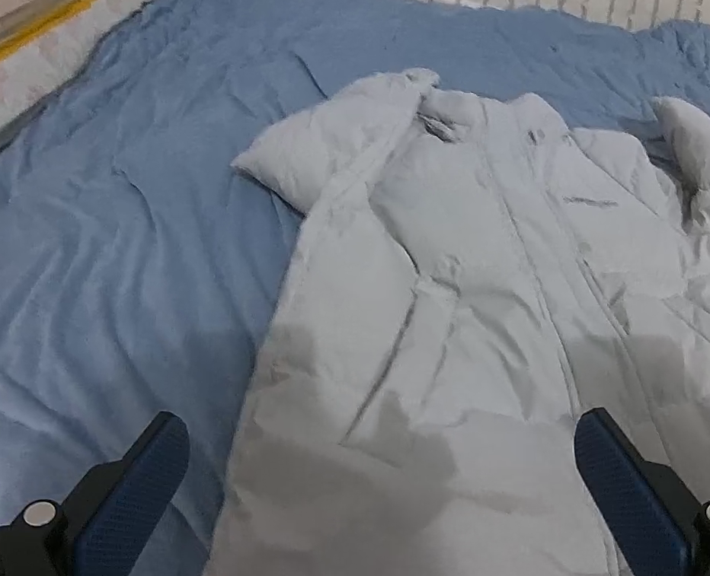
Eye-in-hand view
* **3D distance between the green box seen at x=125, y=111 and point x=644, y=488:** Green box not visible
* **pixel of the blue bedspread:** x=75, y=272
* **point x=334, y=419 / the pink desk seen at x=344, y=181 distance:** Not in the image
